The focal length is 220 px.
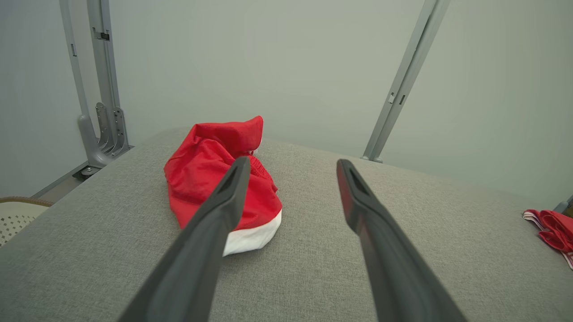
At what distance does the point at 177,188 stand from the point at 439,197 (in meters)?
0.45

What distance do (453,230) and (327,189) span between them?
204 mm

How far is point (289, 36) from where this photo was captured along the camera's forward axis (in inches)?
23.98

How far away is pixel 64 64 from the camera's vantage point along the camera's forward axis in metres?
0.51

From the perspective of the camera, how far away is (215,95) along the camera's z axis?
680mm

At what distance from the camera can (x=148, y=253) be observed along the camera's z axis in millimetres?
216

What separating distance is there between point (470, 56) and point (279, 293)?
2.650ft

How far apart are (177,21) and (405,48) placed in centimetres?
65.3

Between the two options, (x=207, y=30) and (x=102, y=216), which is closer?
(x=102, y=216)

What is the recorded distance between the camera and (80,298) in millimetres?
171

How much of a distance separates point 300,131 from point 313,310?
61.2 centimetres

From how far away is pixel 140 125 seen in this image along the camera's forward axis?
72.4 cm

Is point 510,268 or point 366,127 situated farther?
point 366,127

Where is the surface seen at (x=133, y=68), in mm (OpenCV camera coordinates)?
(-448, -247, 623)

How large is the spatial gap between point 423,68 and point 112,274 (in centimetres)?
83.2

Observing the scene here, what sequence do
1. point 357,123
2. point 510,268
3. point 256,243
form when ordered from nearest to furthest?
point 256,243
point 510,268
point 357,123

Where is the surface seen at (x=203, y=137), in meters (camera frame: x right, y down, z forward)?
(-0.108, -0.019, 0.281)

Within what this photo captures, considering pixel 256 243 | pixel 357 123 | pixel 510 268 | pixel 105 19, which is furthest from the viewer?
pixel 357 123

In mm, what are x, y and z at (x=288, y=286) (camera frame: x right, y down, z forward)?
(2, 135, 215)

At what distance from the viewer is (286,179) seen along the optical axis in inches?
14.29

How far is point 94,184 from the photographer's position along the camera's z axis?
287mm

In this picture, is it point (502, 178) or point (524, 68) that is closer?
point (524, 68)

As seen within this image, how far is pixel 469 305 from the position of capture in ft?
0.75
